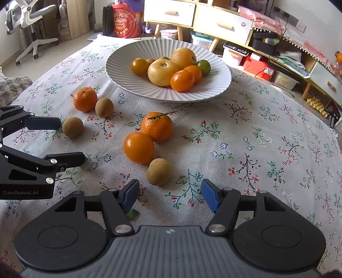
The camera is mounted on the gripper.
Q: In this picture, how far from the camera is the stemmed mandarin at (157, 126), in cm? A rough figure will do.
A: Maybe 17 cm.
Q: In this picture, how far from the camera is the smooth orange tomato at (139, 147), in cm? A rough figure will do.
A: Maybe 16 cm.
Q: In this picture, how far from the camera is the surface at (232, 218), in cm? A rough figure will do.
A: Maybe 6 cm.
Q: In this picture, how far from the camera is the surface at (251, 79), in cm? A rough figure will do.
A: Maybe 30 cm.
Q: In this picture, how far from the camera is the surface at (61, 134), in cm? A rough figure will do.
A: Maybe 18 cm.
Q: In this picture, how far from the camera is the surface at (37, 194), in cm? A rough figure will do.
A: Maybe 8 cm.
